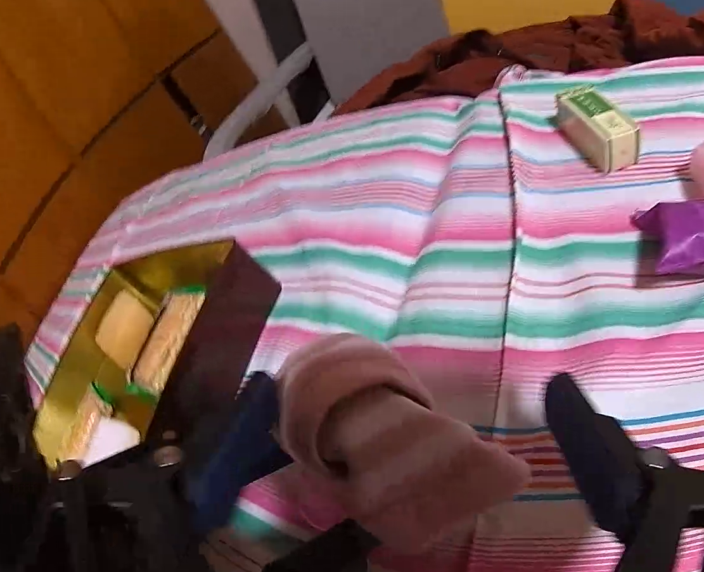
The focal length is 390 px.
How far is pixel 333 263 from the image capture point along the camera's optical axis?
26.2 centimetres

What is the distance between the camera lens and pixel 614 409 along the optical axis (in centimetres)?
13.0

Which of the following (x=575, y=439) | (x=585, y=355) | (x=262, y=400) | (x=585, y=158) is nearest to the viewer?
(x=575, y=439)

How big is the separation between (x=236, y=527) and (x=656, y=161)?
339 mm

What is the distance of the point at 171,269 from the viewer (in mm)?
344

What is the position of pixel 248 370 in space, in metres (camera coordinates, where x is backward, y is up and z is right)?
(-0.248, -0.056, -0.069)

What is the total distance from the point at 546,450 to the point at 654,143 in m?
0.218

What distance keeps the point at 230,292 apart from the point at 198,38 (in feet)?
4.253

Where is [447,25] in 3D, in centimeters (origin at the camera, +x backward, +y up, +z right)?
(-69.1, 56.8, 18.8)

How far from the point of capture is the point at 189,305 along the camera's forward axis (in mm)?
312

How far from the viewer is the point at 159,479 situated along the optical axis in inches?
2.83

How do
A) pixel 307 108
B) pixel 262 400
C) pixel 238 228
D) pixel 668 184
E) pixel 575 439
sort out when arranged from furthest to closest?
pixel 307 108 → pixel 238 228 → pixel 668 184 → pixel 262 400 → pixel 575 439

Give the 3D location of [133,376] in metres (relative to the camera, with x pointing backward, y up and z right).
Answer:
(-0.293, -0.079, -0.191)

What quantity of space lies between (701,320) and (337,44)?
3.162 feet

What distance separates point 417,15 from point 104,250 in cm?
80.9

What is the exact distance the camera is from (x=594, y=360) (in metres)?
0.146

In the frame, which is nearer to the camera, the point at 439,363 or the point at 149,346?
the point at 439,363

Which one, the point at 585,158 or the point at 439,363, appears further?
the point at 585,158

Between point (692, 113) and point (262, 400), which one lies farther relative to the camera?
point (692, 113)

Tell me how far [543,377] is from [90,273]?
0.751 m

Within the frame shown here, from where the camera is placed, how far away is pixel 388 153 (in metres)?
0.324

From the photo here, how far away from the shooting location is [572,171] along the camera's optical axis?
21.6 cm

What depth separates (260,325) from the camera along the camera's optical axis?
0.867ft
